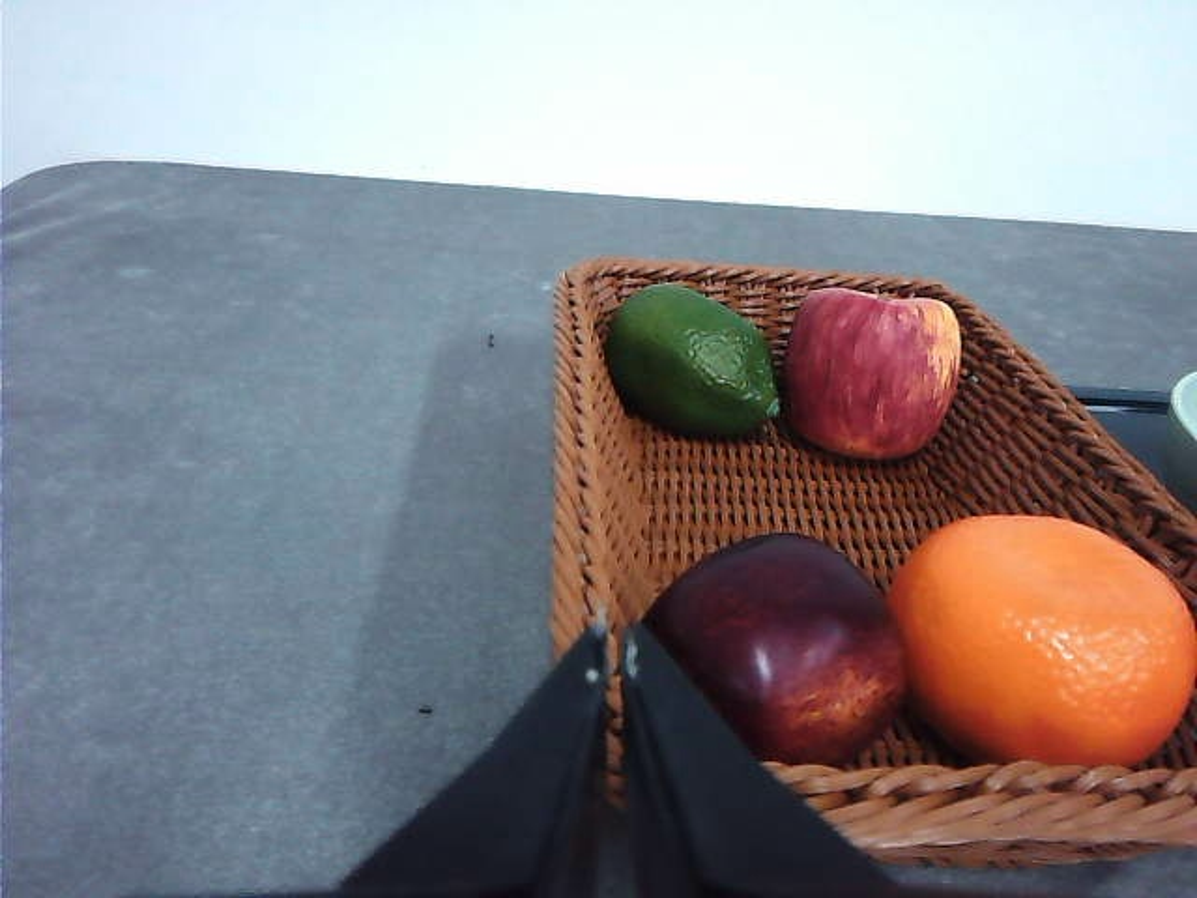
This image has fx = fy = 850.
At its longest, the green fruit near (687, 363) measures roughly 8.1cm.
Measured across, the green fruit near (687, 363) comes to 5.6cm.
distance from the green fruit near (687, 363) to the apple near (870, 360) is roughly 7.2cm
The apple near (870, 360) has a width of 6.9cm.
